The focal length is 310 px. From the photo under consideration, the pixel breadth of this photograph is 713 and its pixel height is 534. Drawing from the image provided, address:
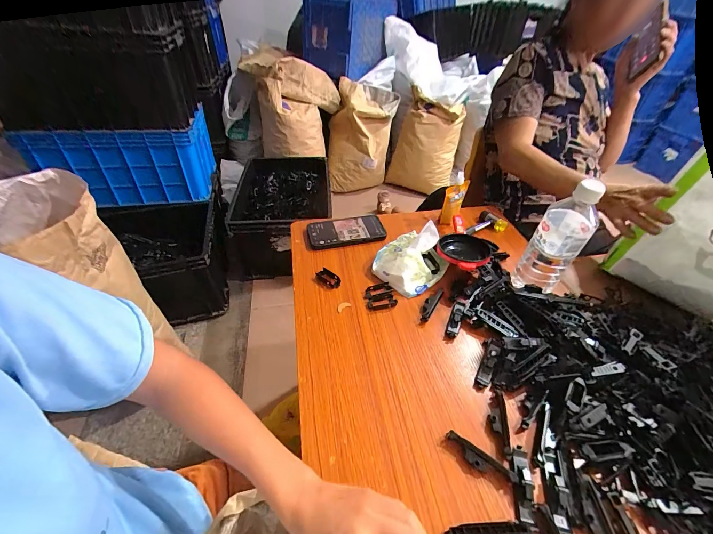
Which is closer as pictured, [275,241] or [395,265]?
[395,265]

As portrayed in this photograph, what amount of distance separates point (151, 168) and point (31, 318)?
140.3 centimetres

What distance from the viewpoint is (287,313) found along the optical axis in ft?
4.45

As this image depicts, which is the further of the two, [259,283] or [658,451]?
[259,283]

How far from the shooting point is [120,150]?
1.28 meters

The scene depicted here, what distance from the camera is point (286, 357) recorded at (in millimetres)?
1183

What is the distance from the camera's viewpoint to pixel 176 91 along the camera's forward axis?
1317mm

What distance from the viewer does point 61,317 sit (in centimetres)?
23.0

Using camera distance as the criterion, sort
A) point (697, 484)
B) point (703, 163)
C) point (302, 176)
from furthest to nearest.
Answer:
point (302, 176)
point (703, 163)
point (697, 484)

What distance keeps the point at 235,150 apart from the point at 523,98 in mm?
2015

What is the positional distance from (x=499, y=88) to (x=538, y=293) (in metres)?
0.57

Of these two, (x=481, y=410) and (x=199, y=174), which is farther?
(x=199, y=174)

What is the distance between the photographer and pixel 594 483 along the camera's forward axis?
0.34 meters

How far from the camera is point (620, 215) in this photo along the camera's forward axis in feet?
1.82

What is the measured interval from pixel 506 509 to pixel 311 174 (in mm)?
1647

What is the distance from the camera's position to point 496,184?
0.92 m

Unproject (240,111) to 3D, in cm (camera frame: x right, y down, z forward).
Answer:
(-80.4, -108.1, 216.0)

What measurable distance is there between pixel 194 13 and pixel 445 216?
2404mm

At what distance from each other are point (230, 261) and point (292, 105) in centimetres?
103.5

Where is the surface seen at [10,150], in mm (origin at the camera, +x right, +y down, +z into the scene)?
(-1538, -518, 1386)

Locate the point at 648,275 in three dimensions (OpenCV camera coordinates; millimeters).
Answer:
(490, 14, 523)

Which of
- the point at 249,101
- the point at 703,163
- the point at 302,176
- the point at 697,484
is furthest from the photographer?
the point at 249,101

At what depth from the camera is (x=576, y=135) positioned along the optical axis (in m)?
0.76
